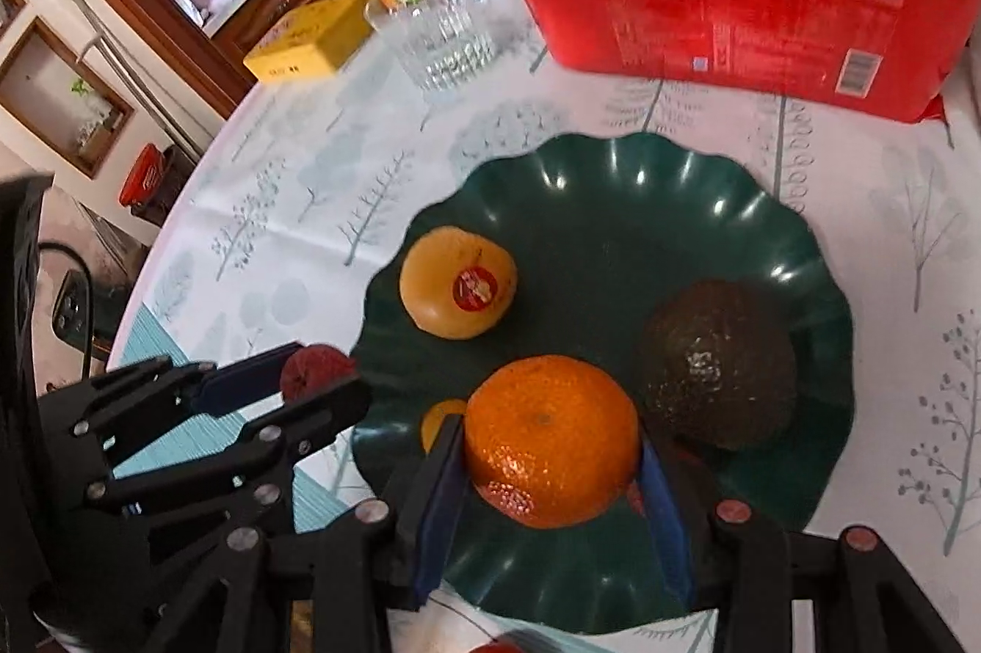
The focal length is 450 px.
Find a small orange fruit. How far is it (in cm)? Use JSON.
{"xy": [551, 444], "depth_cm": 9.9}
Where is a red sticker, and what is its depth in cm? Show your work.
Position in the image: (473, 288)
Edges: (457, 305), (490, 273)
Apparent size = sqrt((490 - 457)**2 + (305 - 273)**2) = 46 px
Physical size ~ 2.0 cm
Depth = focal length * physical size / apparent size = 450 * 2.0 / 46 = 19.6 cm
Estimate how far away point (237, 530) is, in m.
0.06
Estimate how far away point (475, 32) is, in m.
0.30
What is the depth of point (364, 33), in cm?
40.1
